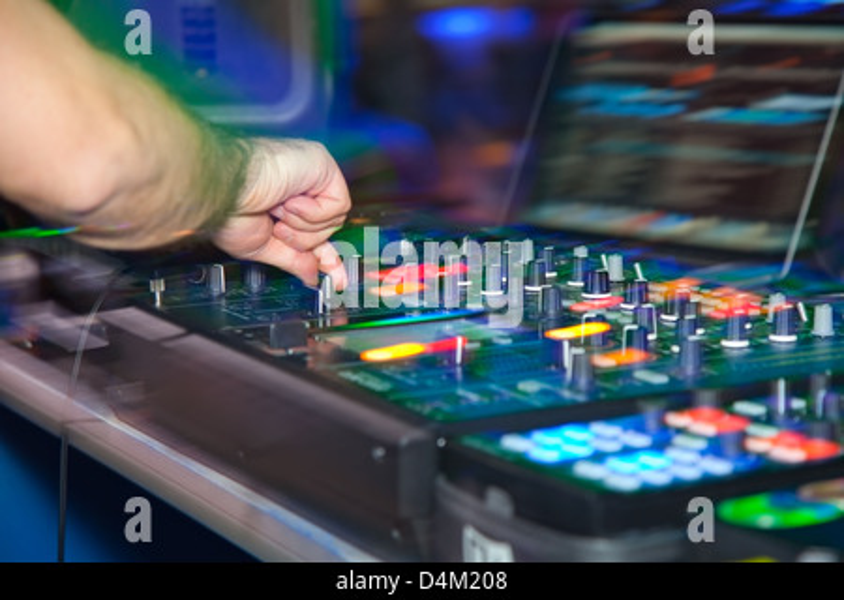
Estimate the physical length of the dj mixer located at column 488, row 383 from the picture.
0.44 metres.

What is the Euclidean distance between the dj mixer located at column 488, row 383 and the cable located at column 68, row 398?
0.35 metres.

